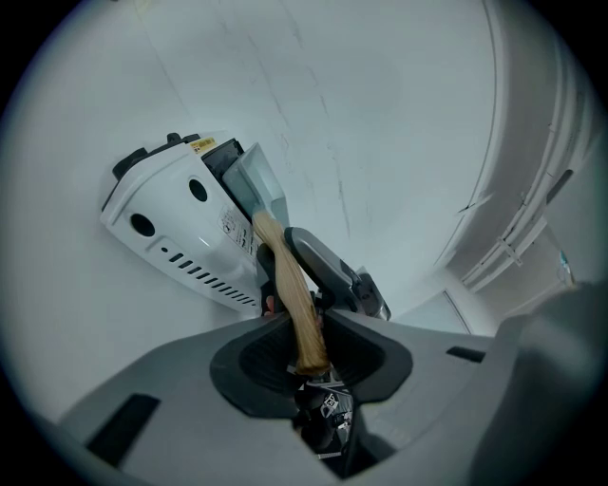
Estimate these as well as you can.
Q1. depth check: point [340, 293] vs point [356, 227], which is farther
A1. point [356, 227]

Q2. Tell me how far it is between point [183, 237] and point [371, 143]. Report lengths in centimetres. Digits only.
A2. 50.8

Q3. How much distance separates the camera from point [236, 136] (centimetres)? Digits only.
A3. 28.6

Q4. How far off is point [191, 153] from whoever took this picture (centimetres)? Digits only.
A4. 11.0

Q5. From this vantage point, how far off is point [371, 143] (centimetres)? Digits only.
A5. 36.8

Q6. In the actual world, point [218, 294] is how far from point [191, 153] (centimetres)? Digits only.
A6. 16.3

